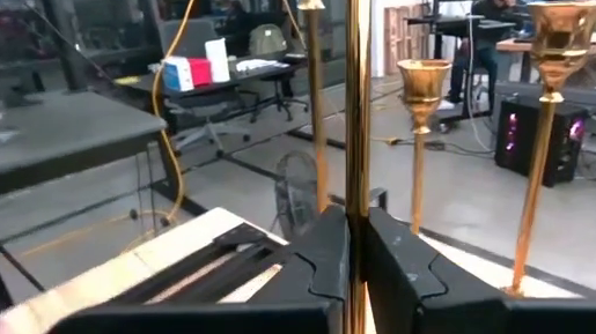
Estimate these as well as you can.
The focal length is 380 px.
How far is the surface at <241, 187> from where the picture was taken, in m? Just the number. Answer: 2.652
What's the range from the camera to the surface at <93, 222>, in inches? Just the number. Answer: 97.3
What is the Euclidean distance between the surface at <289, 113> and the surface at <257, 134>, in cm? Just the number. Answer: 58.9
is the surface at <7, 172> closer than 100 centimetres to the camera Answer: yes
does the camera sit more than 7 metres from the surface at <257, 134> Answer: no
